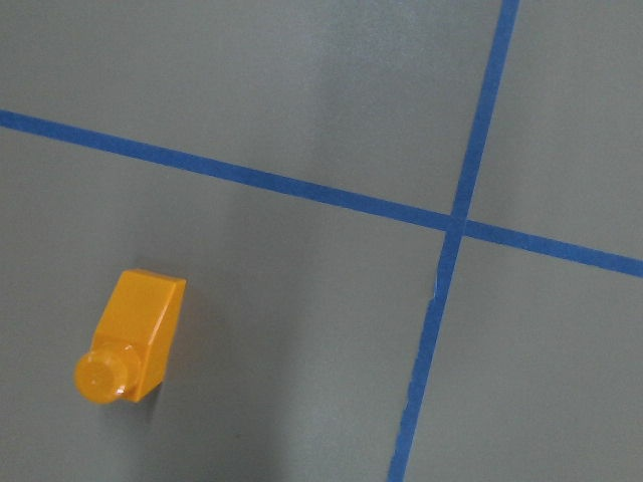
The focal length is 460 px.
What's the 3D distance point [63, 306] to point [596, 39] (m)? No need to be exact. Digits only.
0.35
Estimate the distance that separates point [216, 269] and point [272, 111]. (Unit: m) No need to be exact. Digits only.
0.10
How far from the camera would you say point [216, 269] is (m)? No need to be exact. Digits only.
0.27
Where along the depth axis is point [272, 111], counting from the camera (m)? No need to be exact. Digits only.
0.27
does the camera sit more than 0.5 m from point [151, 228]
no
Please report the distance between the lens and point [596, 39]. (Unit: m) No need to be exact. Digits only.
0.27
